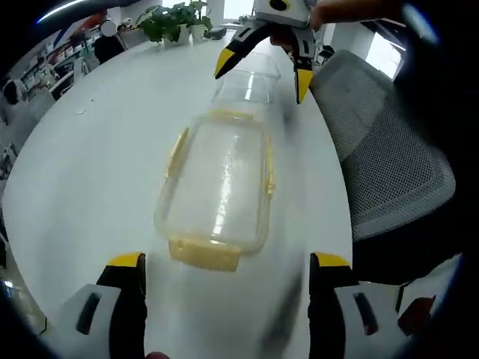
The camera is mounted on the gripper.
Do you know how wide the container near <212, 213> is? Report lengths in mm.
119 mm
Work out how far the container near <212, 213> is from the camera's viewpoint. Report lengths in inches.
6.1 in
